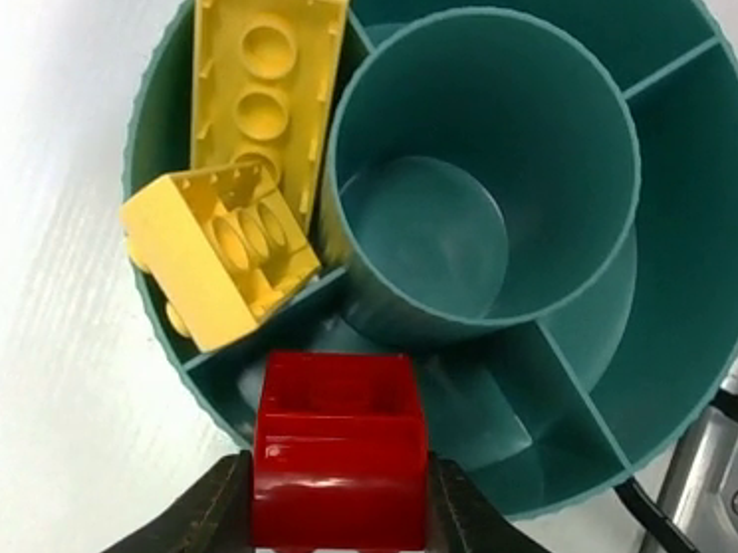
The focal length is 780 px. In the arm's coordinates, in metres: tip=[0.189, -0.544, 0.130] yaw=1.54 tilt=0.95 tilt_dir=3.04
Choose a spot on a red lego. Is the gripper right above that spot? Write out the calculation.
Red lego: pixel (340, 431)
Spot straight below the gripper: (341, 474)
Offset right in the picture ≈ 0.000 m
Offset up in the picture ≈ 0.008 m
Picture right, in the arm's axes = (cos(yaw), sin(yaw)) = (cos(1.54), sin(1.54)) = (0.031, 1.000)
Picture up, in the arm's axes = (-sin(yaw), cos(yaw)) = (-1.000, 0.031)
Move = offset right × picture right + offset up × picture up = 0.000 × (0.031, 1.000) + 0.008 × (-1.000, 0.031) = (-0.008, 0.000) m
New position = tip + move = (0.189, -0.544) + (-0.008, 0.000) = (0.181, -0.544) m
Length of the move = √((-0.008)² + 0.000²) = 0.008 m
Lined up (within 0.02 m)? 0.008 < 0.02, so yes
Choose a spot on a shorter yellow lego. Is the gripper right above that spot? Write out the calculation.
Shorter yellow lego: pixel (217, 236)
Spot straight below the gripper: (341, 474)
Offset right in the picture ≈ -0.024 m
Offset up in the picture ≈ 0.047 m
Picture right, in the arm's axes = (cos(yaw), sin(yaw)) = (cos(1.54), sin(1.54)) = (0.031, 1.000)
Picture up, in the arm's axes = (-sin(yaw), cos(yaw)) = (-1.000, 0.031)
Move = offset right × picture right + offset up × picture up = -0.024 × (0.031, 1.000) + 0.047 × (-1.000, 0.031) = (-0.048, -0.023) m
New position = tip + move = (0.189, -0.544) + (-0.048, -0.023) = (0.141, -0.567) m
Length of the move = √((-0.048)² + (-0.023)²) = 0.053 m
Lined up (within 0.02 m)? 0.053 ≥ 0.02, so no
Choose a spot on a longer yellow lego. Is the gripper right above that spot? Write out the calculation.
Longer yellow lego: pixel (270, 24)
Spot straight below the gripper: (341, 474)
Offset right in the picture ≈ -0.014 m
Offset up in the picture ≈ 0.096 m
Picture right, in the arm's axes = (cos(yaw), sin(yaw)) = (cos(1.54), sin(1.54)) = (0.031, 1.000)
Picture up, in the arm's axes = (-sin(yaw), cos(yaw)) = (-1.000, 0.031)
Move = offset right × picture right + offset up × picture up = -0.014 × (0.031, 1.000) + 0.096 × (-1.000, 0.031) = (-0.096, -0.011) m
New position = tip + move = (0.189, -0.544) + (-0.096, -0.011) = (0.093, -0.555) m
Length of the move = √((-0.096)² + (-0.011)²) = 0.097 m
Lined up (within 0.02 m)? 0.097 ≥ 0.02, so no
